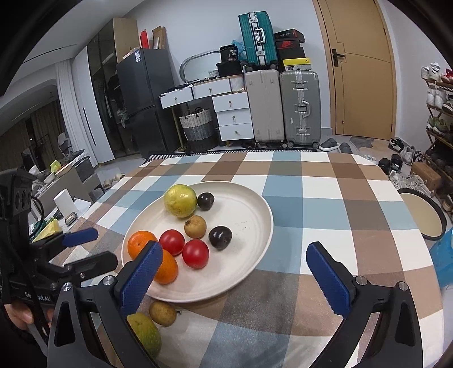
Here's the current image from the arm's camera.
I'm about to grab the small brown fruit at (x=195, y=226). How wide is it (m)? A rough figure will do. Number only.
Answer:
0.03
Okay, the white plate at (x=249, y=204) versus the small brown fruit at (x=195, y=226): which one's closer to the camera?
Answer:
small brown fruit
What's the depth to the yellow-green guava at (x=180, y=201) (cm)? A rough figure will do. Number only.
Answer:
23
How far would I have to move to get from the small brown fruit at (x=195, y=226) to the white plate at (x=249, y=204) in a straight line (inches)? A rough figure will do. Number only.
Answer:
3
